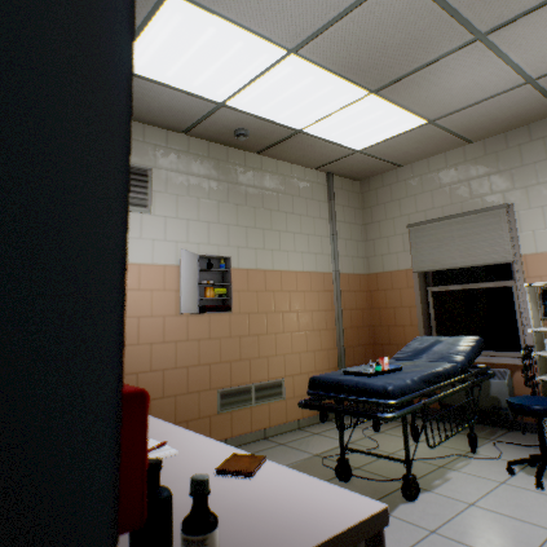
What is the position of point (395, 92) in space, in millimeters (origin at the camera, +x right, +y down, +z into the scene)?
(1130, -1682, 3642)

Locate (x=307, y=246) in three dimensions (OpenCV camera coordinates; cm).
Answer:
(45, -38, 544)

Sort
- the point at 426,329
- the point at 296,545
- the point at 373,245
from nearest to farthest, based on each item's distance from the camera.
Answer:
1. the point at 296,545
2. the point at 426,329
3. the point at 373,245

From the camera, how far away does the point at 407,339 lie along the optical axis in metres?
5.61

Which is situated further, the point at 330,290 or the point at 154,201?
the point at 330,290

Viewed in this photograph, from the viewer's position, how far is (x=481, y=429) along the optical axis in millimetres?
4629

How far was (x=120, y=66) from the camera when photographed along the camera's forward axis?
1.49 feet

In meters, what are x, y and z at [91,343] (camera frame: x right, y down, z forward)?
(-0.18, 0.07, 0.42)

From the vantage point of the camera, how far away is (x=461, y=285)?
5.14 metres

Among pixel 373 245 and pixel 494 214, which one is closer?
pixel 494 214

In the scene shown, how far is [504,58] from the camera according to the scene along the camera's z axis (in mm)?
3176

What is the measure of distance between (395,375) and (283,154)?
301 cm

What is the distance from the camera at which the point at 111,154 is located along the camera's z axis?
440mm

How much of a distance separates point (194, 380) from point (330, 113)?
118 inches

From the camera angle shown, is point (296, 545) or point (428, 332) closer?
point (296, 545)

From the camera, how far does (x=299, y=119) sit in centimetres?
414

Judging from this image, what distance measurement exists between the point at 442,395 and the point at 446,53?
271 centimetres

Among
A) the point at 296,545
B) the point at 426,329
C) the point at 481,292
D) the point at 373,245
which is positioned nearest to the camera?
the point at 296,545

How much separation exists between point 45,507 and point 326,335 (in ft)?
17.1

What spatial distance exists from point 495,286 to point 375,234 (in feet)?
5.91

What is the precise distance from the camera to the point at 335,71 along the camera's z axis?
3.29m

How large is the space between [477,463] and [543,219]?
2.56 meters

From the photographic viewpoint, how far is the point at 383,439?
4.49 meters
